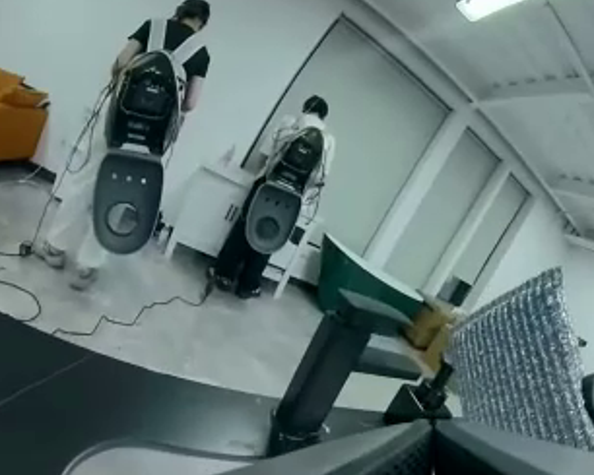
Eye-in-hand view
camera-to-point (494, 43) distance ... 193 cm
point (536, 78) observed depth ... 186 cm
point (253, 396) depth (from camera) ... 35 cm
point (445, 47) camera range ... 242 cm
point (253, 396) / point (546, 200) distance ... 459 cm
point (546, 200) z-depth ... 318 cm
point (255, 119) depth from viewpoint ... 270 cm
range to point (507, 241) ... 333 cm
